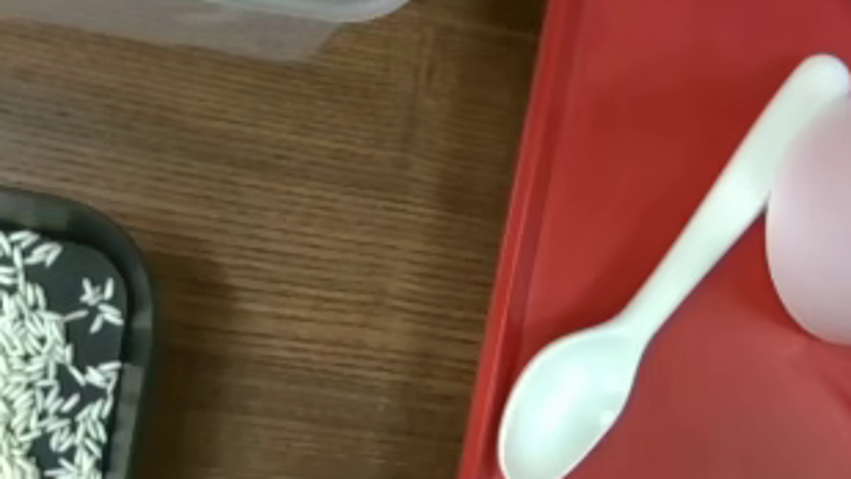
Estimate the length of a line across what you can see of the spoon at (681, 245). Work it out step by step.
Physical size ≈ 15.7 cm
Opposite edges: (507, 478), (824, 55)
Size in pixels = √((824 - 507)² + (478 - 55)²) = 529 px
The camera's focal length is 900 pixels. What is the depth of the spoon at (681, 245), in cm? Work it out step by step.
Distance = focal length · physical size / size in pixels = 900 · 15.7 / 529 = 26.7 cm
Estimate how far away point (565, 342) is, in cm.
26.2
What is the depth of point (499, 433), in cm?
26.1
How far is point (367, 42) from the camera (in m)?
0.25
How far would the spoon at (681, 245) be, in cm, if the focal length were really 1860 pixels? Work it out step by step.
Distance = focal length · physical size / size in pixels = 1860 · 15.7 / 529 = 55.2 cm
